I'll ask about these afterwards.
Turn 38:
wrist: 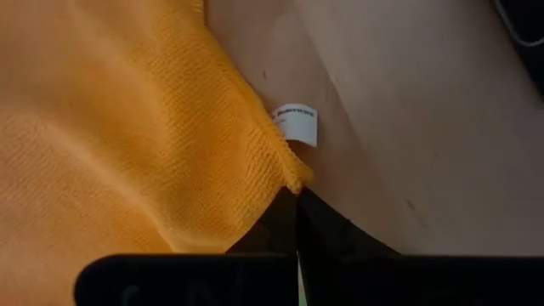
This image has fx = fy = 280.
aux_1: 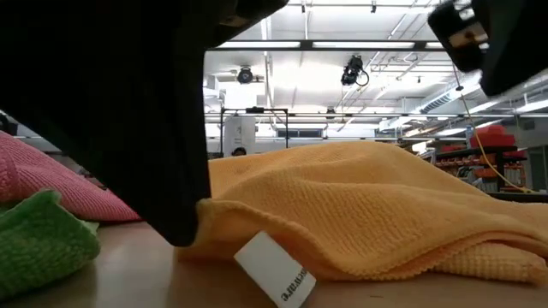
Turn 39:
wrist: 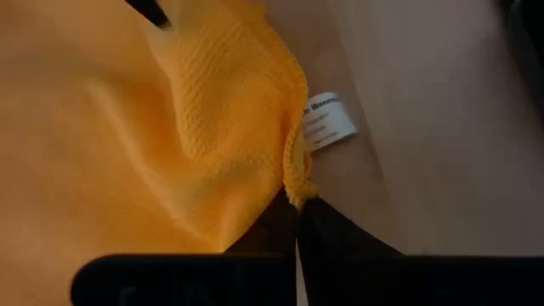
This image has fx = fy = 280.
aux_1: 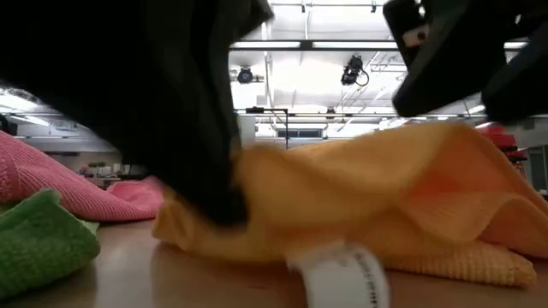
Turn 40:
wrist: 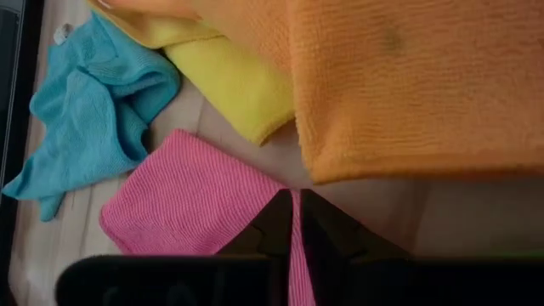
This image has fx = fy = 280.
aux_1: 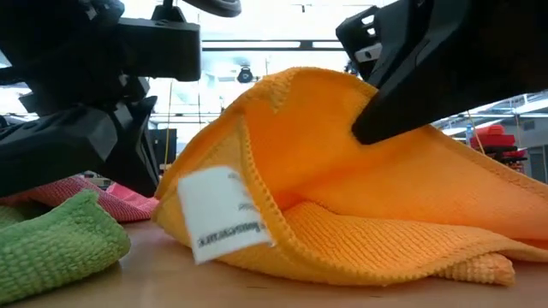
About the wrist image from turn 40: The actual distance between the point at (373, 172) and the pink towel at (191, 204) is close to 3.9 in.
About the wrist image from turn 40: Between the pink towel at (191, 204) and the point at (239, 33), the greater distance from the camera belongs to the pink towel at (191, 204).
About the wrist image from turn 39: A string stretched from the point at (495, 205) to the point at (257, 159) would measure 3.7 in.
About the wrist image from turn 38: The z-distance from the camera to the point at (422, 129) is 4.1 in.
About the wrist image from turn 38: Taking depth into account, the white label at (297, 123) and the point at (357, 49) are 1.5 in apart.
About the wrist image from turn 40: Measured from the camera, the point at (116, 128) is 8.0 in away.
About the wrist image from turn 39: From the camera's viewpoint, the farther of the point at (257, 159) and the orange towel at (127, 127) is the orange towel at (127, 127).
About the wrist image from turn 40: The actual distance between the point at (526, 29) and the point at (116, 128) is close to 8.9 in.
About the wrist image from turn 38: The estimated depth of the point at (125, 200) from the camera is 5.0 in.
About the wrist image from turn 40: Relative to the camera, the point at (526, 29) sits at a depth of 2.9 in.
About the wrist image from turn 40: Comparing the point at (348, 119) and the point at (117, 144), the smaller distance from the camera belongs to the point at (348, 119).
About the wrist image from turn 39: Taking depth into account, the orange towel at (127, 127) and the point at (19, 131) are 3.1 in apart.
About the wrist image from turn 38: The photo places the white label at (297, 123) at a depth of 4.4 in.
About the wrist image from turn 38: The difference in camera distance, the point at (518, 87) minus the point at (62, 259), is -1.9 in.
